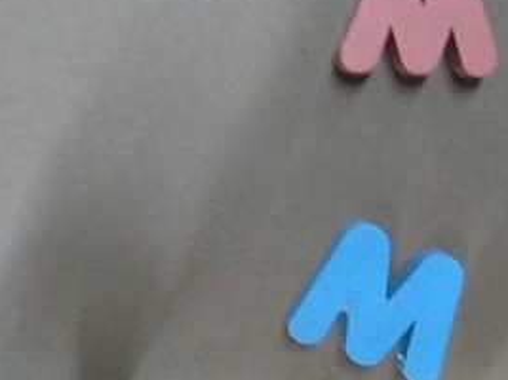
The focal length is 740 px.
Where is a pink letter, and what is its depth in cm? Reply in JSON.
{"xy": [419, 23], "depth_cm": 16.5}
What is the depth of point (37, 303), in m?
0.172
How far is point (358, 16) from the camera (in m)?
0.164
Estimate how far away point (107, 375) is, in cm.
17.6
